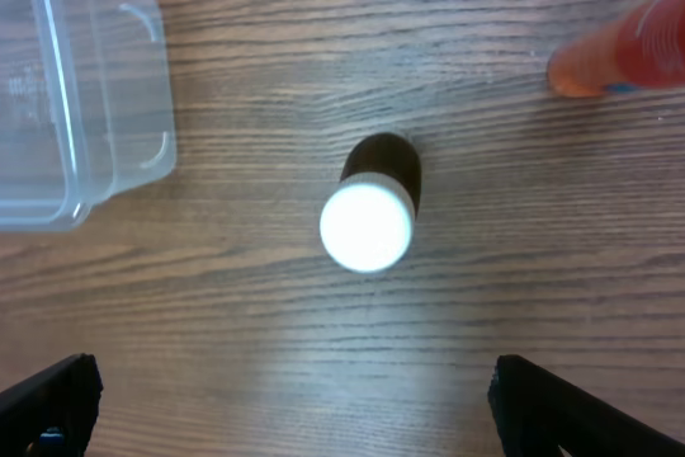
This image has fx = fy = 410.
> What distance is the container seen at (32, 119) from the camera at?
29 centimetres.
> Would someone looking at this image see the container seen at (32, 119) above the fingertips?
Yes.
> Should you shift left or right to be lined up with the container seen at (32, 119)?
Left.
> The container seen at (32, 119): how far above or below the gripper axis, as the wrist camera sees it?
Up: 2 centimetres.
